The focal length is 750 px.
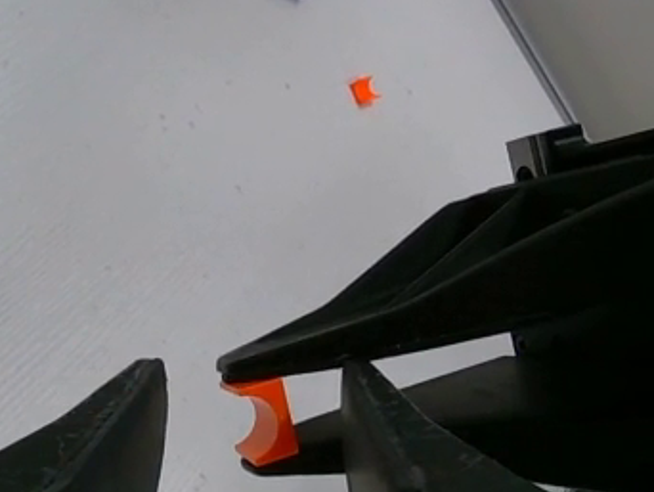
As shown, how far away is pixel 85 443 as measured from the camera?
0.313ft

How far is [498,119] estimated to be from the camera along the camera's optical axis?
649 millimetres

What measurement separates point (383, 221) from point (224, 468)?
0.684ft

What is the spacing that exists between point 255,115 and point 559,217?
0.31m

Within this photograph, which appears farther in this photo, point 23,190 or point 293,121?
point 293,121

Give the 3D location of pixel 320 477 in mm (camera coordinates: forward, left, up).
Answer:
(419, 4, -132)

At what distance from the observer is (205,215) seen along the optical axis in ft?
1.35

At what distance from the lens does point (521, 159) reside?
190 millimetres

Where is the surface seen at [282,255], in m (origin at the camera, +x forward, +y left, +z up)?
(0.442, 0.027, -0.006)

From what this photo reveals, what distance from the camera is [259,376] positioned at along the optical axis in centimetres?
15.2

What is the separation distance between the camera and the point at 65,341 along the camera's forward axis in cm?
33.7

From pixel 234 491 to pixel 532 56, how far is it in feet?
1.76

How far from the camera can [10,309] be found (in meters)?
0.32

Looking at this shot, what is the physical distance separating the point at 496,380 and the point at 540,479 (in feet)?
0.09

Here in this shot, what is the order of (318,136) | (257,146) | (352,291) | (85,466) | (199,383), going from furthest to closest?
(318,136), (257,146), (199,383), (352,291), (85,466)

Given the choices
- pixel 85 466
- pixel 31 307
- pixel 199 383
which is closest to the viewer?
pixel 85 466

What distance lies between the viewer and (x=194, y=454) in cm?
36.7

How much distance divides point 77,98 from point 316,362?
0.28m

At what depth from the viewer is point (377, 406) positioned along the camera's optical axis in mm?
112

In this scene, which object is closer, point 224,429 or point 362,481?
point 362,481

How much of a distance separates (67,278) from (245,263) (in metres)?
0.11

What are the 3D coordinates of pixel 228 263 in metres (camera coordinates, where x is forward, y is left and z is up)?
(0.414, 0.055, -0.010)

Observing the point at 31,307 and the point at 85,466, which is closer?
the point at 85,466
